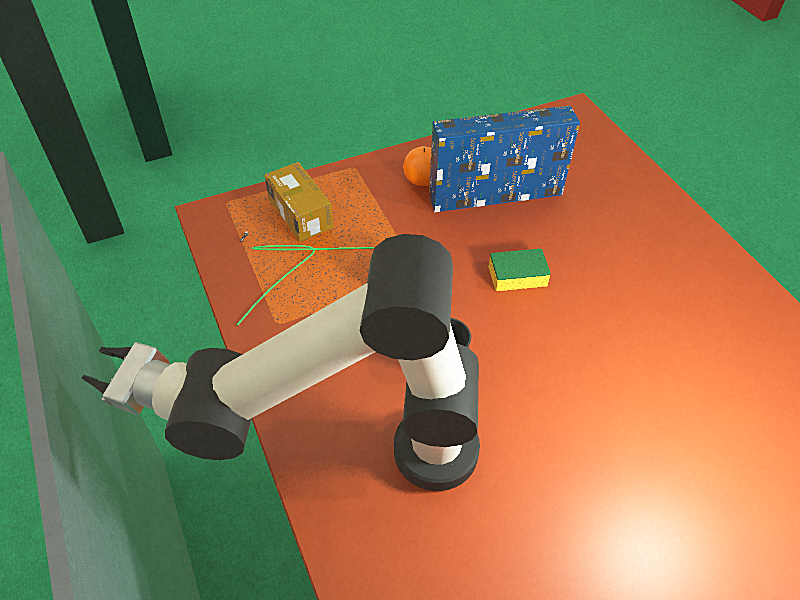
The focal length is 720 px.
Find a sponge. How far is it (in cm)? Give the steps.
Position in the image: (519, 269)
Edges: (490, 272), (547, 266)
Apparent size = √((547 − 490)² + (272 − 266)²) = 57 px
Real size ≈ 10.5 cm
Depth = focal length × real size / apparent size = 720 × 10.5 / 57 = 132.6 cm
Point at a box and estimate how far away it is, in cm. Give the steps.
Position in the image: (501, 157)
Edges: (430, 167), (572, 150)
Apparent size = √((572 − 430)² + (167 − 150)²) = 143 px
Real size ≈ 28.0 cm
Depth = focal length × real size / apparent size = 720 × 28.0 / 143 = 141.0 cm
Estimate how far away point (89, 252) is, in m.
2.62
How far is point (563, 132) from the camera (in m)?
1.36
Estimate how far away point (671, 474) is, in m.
1.10
